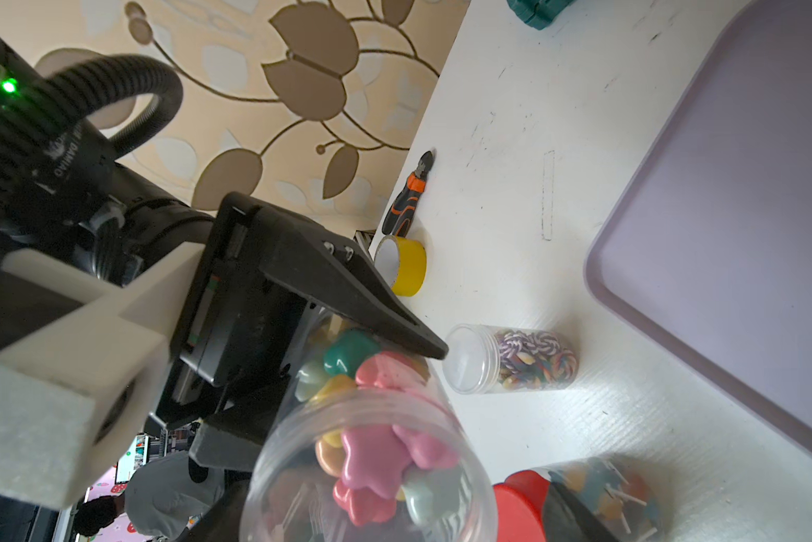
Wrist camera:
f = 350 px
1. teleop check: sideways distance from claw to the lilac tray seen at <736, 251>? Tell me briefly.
Should be 0.229 metres to the right.
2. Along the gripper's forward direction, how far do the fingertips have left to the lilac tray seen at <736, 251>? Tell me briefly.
0.163 metres or so.
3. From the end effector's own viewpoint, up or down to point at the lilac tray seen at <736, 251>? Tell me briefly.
Direction: up.
